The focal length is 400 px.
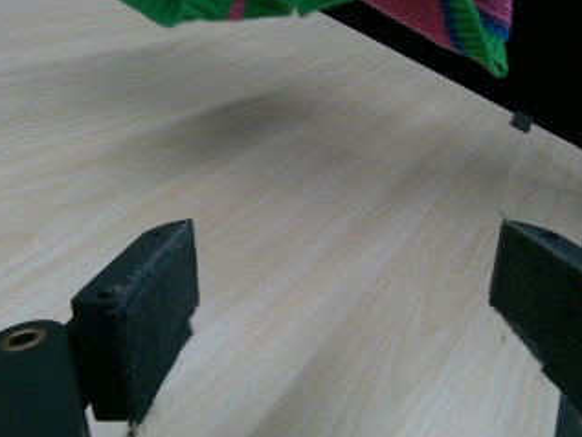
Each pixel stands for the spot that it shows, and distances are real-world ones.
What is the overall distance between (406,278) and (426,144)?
0.529 feet

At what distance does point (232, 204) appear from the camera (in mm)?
230

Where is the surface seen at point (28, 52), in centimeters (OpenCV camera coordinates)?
(-18.5, -11.7, 28.9)

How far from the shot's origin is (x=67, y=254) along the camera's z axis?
0.18 metres

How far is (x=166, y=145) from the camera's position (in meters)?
0.25

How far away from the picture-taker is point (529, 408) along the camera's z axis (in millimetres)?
181

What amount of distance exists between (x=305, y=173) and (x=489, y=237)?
133mm

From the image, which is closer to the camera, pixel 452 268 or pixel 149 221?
pixel 149 221

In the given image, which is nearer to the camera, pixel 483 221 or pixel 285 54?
pixel 483 221

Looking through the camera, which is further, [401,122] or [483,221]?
[401,122]

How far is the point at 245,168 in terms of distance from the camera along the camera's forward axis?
256 millimetres

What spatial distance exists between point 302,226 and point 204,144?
0.09 m

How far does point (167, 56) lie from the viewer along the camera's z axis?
1.102 feet

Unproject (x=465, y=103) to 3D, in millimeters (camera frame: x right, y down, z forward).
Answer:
(191, -125, 425)

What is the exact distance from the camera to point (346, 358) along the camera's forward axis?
17.8cm

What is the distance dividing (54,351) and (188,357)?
0.349 ft

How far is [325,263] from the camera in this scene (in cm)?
21.5

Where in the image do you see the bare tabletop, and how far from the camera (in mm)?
[289,210], 238 mm
